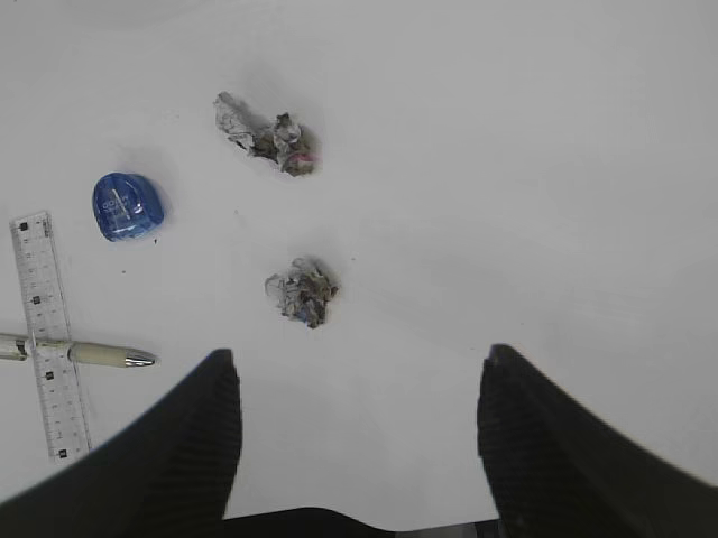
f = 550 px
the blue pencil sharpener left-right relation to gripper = left
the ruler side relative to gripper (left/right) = left
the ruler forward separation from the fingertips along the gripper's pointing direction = 222 millimetres
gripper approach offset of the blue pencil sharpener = 223 millimetres
